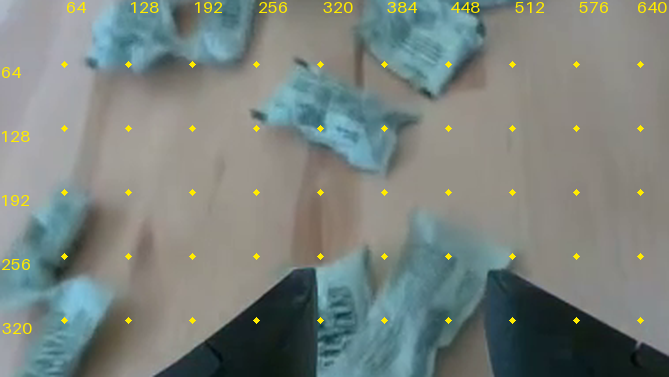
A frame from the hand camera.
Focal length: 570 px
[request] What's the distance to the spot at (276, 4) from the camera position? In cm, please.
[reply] around 24.8 cm
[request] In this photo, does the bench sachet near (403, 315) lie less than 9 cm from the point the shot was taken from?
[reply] no
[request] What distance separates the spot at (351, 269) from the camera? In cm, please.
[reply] around 16.7 cm
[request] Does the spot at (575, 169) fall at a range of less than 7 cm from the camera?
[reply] no
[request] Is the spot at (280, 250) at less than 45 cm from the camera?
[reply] yes
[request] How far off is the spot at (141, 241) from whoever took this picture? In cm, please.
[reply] around 21.2 cm
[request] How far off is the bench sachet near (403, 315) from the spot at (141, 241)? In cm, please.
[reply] around 11.0 cm
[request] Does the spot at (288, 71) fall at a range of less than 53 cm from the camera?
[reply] yes
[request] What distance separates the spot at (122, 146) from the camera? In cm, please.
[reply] around 24.1 cm
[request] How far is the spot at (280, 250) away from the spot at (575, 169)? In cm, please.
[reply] around 9.4 cm
